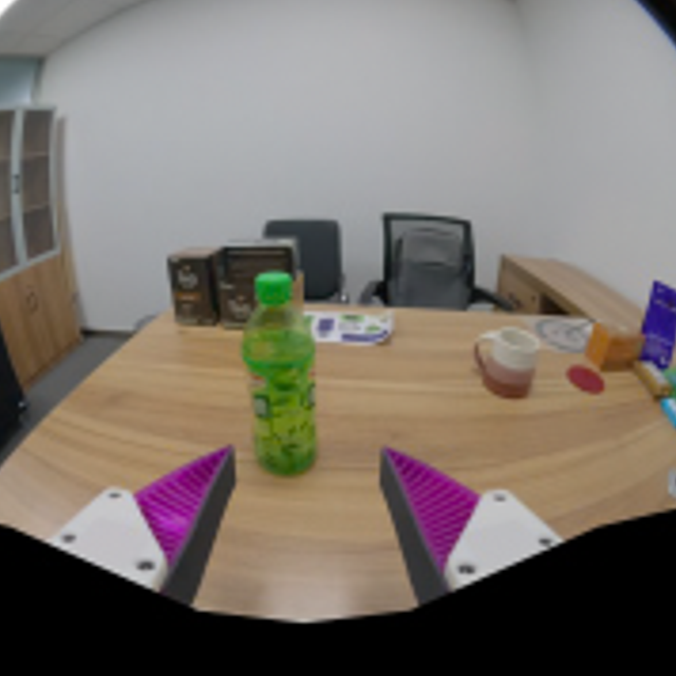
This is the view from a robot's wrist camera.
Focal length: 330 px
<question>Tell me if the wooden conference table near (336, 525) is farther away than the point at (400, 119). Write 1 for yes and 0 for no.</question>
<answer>0</answer>
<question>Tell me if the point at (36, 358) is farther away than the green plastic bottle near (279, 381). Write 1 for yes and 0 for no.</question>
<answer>1</answer>
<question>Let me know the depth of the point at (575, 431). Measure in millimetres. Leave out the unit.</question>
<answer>360</answer>
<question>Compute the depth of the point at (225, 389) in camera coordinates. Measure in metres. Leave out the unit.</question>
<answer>0.457</answer>
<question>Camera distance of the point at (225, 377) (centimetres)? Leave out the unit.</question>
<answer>48.1</answer>
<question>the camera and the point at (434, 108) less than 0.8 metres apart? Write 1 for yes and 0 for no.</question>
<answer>0</answer>
